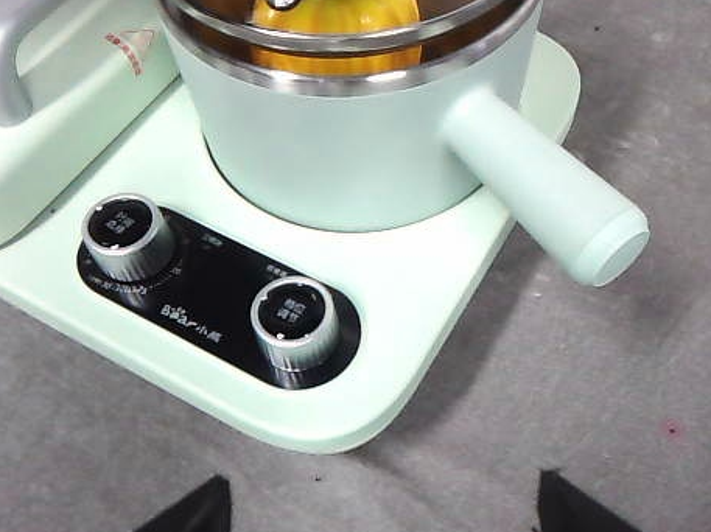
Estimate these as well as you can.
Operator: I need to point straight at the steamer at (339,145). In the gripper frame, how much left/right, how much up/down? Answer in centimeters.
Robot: Go 1.6 cm to the left and 4.1 cm up.
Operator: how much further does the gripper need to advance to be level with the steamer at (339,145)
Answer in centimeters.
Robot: 16.7 cm from the fingertips.
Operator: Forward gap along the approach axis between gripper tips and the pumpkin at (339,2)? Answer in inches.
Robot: I'd say 9.3 in.
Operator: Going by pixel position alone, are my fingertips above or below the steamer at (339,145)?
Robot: In the image, the fingertips are below the steamer at (339,145).
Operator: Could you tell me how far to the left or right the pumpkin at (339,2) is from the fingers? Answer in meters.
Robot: Just about 0.018 m to the left.
